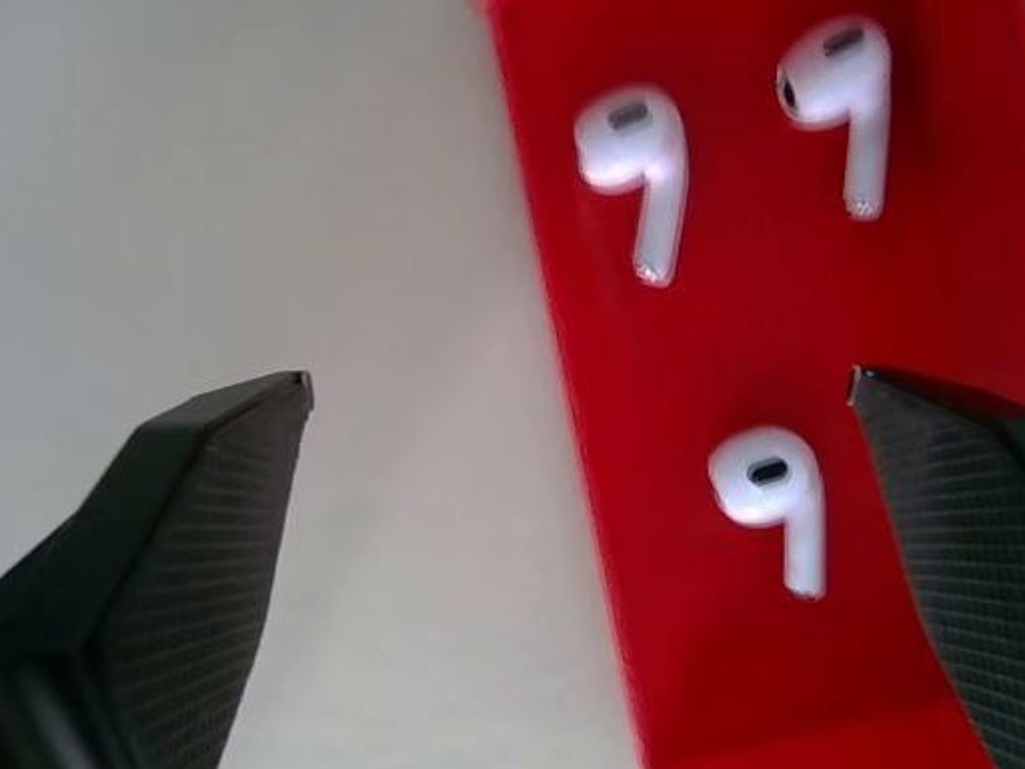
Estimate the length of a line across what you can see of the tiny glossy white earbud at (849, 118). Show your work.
Actual span ~ 2.2 cm
Edge pixels: (791, 118), (889, 118)
Span in the image = 889 - 791 = 98 px
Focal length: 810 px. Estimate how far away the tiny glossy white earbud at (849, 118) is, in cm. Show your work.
Distance = focal length * actual span / span in the image = 810 * 2.2 / 98 = 18.2 cm
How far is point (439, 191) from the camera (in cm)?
19.2
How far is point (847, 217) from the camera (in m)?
0.189
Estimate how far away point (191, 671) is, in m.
0.069
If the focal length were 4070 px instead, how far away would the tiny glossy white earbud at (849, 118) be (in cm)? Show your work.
Distance = focal length * actual span / span in the image = 4070 * 2.2 / 98 = 91.4 cm
